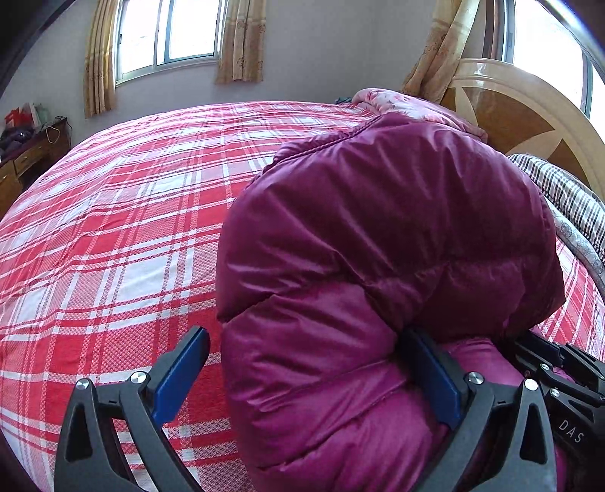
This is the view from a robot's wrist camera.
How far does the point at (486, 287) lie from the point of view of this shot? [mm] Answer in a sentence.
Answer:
I'd estimate 84 millimeters.
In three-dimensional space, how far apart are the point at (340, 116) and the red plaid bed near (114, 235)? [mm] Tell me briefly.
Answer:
~803 millimeters
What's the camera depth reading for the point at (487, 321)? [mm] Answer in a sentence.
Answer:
The depth is 87 millimeters.
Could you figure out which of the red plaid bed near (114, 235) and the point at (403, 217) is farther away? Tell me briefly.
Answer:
The red plaid bed near (114, 235).
